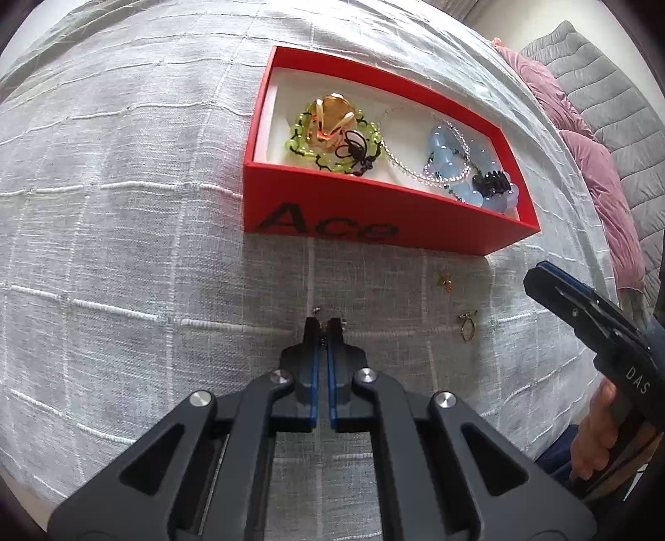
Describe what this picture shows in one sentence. A dark gripper reaches over a pale grey cloth where tiny pieces of jewellery lie near an open red box holding beaded bracelets, while a hand holds another dark device at the right.
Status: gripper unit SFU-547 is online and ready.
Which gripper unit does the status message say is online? The gripper unit that is online is SFU-547.
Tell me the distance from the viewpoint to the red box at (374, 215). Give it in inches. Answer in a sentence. It's 4.4 inches away.
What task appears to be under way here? Small pieces of jewellery seem to be getting picked up, probably to go in the box.
